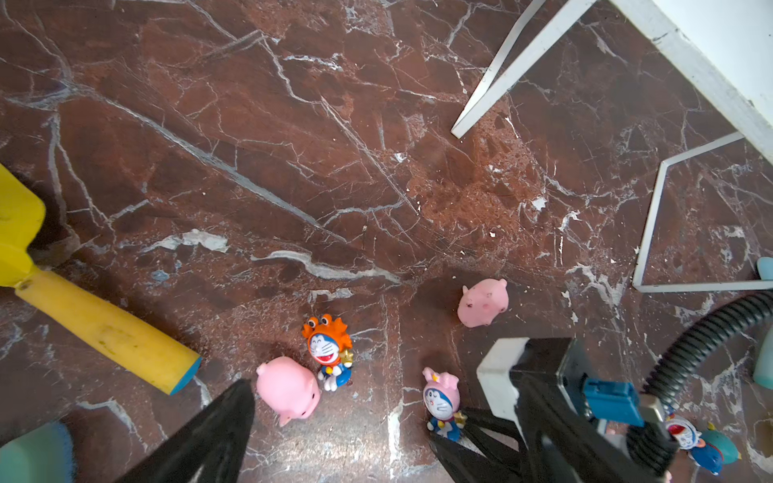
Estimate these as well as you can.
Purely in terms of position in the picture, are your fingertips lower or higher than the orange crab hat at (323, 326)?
The fingertips are lower in the picture.
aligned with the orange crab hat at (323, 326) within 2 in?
No.
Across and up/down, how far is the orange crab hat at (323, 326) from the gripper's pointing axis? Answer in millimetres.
Move the gripper 44 mm left and 57 mm down.
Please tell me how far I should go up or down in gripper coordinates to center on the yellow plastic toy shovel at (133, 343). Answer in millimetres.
Go 40 mm down.
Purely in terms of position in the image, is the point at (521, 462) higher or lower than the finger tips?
The point at (521, 462) is lower in the image.
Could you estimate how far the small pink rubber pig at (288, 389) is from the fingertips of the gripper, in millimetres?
121 mm from the fingertips.
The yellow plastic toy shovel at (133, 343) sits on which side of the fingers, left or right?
My answer: left.
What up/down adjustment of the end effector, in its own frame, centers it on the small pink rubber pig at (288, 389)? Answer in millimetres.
Move the gripper 81 mm down.
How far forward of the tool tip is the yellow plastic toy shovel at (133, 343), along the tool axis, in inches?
About 2.5 in along the axis.
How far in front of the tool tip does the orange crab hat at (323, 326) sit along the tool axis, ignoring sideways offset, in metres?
Approx. 0.094 m.
